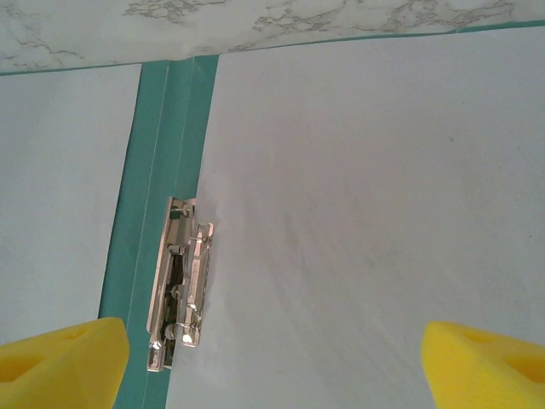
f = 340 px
Q: If the gripper were to line up with the metal clip at column 180, row 285, would it shift left or right?
A: I'd say left.
Q: If the gripper were to line up with the files at column 366, row 214, would it shift left or right?
A: I'd say right.
Q: What's the along-axis gap between the gripper tips and the metal clip at column 180, row 285? Round it.
A: Roughly 0.09 metres.
Q: How far from the camera would you say the files at column 366, row 214 is? Round it.
A: Estimated at 0.18 metres.
